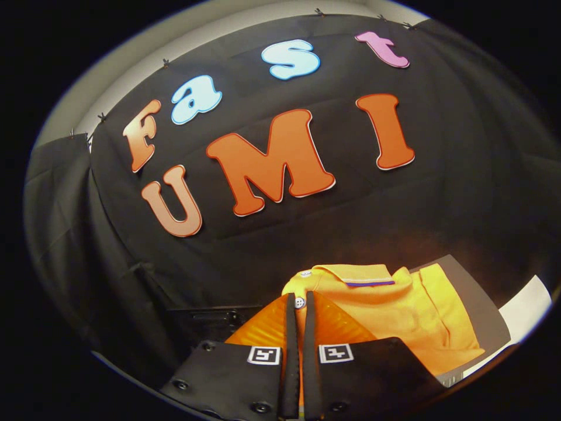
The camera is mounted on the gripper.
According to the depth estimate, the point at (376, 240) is 0.666 m from the camera.
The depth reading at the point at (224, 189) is 0.671 m.
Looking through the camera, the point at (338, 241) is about 0.692 m away.
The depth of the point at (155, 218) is 0.784 m.
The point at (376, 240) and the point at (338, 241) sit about 0.154 m from each other.
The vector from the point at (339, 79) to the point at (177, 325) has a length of 1.637 m.
